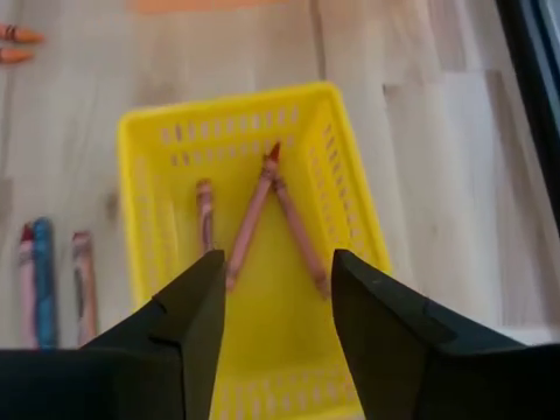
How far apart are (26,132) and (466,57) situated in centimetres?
30.5

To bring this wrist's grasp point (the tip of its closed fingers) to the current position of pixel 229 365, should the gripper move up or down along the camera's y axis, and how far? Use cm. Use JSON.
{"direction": "down", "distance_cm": 6.6}

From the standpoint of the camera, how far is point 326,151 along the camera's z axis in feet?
0.691

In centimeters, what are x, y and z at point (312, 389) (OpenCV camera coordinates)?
(1.4, 8.3, 17.7)

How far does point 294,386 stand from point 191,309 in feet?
0.436

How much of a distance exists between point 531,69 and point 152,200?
264mm

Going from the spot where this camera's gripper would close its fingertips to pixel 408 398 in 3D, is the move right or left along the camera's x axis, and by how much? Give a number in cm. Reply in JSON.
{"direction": "right", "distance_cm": 2.1}

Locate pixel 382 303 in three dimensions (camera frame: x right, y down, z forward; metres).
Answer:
(0.020, 0.019, 0.077)

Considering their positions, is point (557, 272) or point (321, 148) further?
point (557, 272)

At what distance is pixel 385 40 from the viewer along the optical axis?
277mm

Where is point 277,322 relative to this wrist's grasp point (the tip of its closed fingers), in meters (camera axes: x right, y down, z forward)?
(-0.004, 0.045, 0.104)

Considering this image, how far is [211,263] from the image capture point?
9.3 centimetres

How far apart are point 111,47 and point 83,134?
68 mm

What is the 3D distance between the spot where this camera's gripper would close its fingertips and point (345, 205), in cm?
9.7

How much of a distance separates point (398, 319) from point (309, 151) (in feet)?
0.545

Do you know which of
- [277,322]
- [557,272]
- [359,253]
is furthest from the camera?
[557,272]

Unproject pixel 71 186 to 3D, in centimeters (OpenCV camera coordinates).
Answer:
(-12.9, -1.5, 22.4)

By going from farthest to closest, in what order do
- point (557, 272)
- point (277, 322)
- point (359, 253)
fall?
point (557, 272), point (277, 322), point (359, 253)

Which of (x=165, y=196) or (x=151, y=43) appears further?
(x=151, y=43)

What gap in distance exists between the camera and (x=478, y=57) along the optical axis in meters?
0.281

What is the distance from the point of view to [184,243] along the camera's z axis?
0.718 feet

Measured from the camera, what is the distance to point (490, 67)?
280 mm

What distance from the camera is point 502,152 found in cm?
26.2

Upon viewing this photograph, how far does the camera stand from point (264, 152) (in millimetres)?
230

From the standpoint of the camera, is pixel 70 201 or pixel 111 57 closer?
pixel 70 201

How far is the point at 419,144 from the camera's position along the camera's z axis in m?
0.257

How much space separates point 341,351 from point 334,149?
10.9cm
